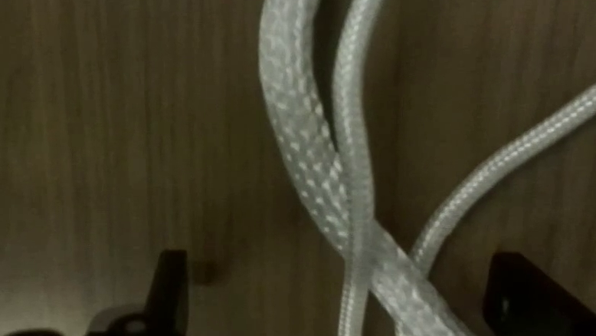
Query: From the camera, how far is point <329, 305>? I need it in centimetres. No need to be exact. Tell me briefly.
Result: Roughly 17 cm.
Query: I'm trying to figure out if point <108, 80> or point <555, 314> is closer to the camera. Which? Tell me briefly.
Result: Point <555, 314> is closest.
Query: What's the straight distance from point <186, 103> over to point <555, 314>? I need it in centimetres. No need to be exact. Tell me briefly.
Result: My estimate is 11 cm.
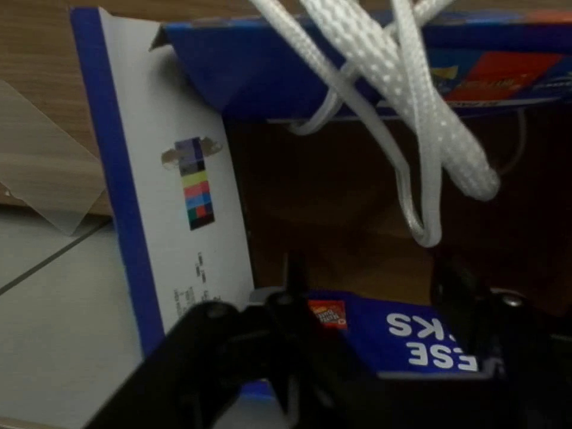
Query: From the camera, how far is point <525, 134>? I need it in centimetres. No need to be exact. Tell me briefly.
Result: Roughly 35 cm.
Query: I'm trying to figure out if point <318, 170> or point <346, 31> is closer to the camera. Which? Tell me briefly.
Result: Point <346, 31> is closest.
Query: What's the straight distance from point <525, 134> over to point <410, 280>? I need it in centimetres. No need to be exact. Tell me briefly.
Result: My estimate is 15 cm.
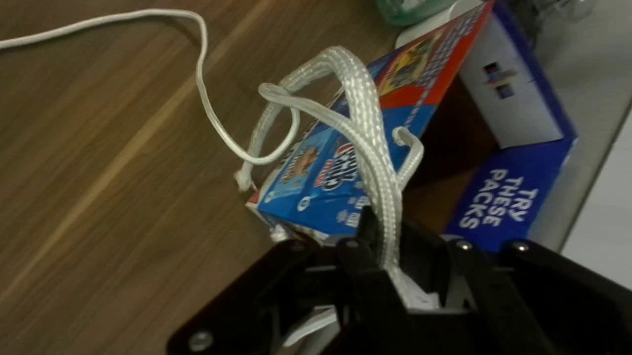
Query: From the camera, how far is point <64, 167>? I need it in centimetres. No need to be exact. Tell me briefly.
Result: Roughly 36 cm.
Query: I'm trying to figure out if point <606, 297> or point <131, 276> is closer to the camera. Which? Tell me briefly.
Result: Point <606, 297> is closest.
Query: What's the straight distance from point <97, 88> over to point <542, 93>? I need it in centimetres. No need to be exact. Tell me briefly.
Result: My estimate is 44 cm.
